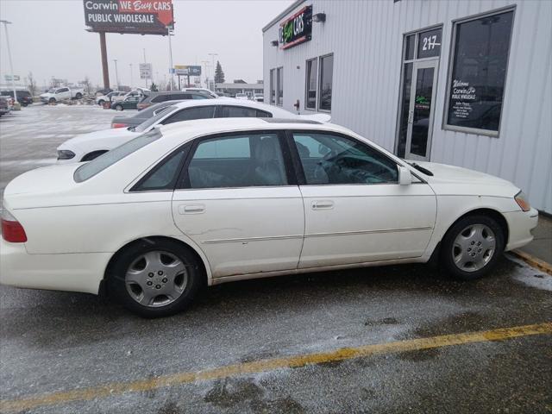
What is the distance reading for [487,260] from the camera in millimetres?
4098

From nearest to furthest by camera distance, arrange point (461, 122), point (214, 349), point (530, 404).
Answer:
point (530, 404) < point (214, 349) < point (461, 122)

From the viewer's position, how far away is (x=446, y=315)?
3.52 metres

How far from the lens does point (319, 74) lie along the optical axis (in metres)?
14.4

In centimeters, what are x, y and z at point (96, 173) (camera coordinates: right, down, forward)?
(-138, -25, 338)

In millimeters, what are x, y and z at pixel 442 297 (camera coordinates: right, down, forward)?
(1439, 789, 3826)

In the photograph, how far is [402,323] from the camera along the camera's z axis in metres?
3.40

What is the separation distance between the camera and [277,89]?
21344 millimetres

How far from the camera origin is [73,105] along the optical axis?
5066 cm

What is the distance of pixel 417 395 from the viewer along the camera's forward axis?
2.59 meters

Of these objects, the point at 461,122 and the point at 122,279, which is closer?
the point at 122,279

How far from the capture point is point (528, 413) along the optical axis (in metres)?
2.44

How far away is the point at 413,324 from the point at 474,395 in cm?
83

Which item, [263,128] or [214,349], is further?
[263,128]

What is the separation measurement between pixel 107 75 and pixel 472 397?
66.3 m

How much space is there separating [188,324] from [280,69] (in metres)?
18.3

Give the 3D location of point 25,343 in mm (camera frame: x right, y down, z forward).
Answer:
(-1806, 985, 3182)

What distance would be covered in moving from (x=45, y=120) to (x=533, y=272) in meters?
29.7

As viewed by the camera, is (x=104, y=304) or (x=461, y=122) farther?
(x=461, y=122)

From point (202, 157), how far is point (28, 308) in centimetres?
197

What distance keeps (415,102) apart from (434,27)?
1406 mm

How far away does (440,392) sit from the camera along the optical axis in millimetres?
2605

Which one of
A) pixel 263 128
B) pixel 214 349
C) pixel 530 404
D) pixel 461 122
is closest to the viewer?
pixel 530 404
